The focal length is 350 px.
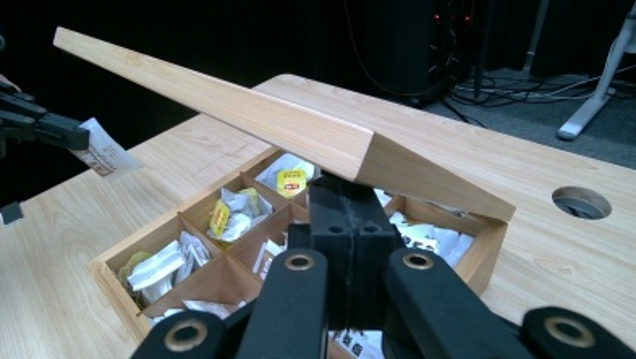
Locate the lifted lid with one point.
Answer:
[232, 105]

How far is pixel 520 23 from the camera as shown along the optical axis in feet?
6.678

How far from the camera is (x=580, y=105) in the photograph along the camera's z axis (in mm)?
1786

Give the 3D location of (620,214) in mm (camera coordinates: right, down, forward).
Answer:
(295, 34, 350)

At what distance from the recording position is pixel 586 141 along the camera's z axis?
5.087ft

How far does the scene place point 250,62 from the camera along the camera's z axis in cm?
129.3

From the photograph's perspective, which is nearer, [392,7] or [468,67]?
[392,7]

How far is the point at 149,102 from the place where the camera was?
1026mm

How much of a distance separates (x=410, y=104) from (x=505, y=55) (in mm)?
833

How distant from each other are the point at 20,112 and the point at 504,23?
2384mm

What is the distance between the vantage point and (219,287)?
10.60 inches

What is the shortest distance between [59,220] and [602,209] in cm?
62.6

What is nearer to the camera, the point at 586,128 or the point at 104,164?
the point at 104,164

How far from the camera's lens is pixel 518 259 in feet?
1.054

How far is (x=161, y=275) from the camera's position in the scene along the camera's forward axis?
0.838 feet

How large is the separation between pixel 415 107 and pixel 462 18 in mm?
582

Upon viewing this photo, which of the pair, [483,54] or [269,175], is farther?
[483,54]

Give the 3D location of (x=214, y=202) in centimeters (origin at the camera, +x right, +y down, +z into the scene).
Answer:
(-9.6, 2.2, 32.5)
